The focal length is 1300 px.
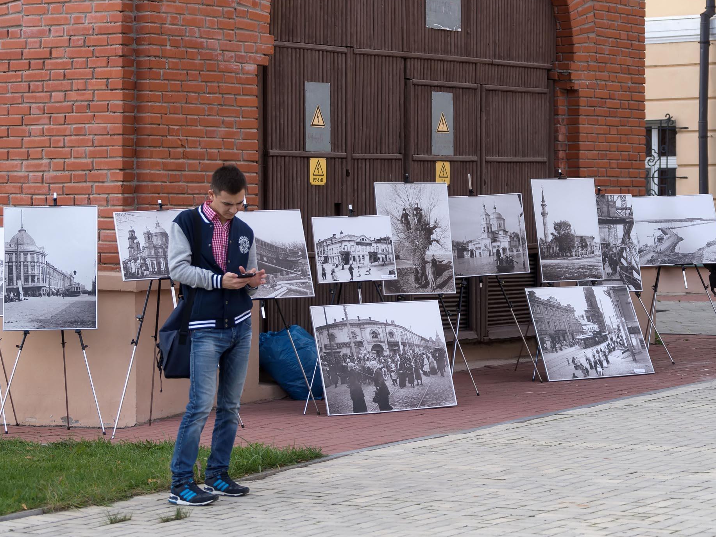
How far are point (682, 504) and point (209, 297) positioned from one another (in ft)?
9.20

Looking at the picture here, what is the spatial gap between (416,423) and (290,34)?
12.6 ft

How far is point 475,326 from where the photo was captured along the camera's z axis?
13.3 metres

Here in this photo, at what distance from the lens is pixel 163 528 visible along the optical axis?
6.68 m

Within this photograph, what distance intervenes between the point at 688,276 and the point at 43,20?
15595 millimetres

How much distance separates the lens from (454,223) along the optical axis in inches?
477

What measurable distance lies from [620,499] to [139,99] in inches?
206

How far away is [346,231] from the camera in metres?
10.9

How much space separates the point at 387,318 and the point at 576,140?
4.34 meters

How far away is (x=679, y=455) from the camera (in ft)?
27.0

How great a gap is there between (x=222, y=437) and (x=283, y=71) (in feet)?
16.1

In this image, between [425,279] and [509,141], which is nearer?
[425,279]

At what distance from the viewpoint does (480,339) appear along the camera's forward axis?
1329 cm

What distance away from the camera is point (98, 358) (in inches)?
405

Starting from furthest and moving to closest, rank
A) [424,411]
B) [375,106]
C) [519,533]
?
[375,106]
[424,411]
[519,533]

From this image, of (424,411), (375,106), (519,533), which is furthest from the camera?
(375,106)

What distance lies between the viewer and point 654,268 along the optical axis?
15.1 metres

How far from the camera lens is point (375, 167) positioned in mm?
12328

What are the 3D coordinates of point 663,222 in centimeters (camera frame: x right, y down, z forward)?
(328, -49, 1385)

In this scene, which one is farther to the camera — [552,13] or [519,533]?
[552,13]

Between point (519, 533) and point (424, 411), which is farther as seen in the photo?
point (424, 411)

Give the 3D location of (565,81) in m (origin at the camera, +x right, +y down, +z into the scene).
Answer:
(2.25, -2.03, 14.03)

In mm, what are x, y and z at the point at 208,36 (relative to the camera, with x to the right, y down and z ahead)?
(-1220, -1901, 10635)
